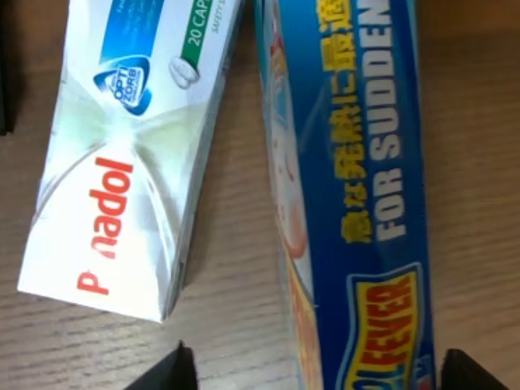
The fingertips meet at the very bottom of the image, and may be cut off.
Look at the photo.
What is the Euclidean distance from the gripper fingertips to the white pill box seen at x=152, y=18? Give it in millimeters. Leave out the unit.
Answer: 116
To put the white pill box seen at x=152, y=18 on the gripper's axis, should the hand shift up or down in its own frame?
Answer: up
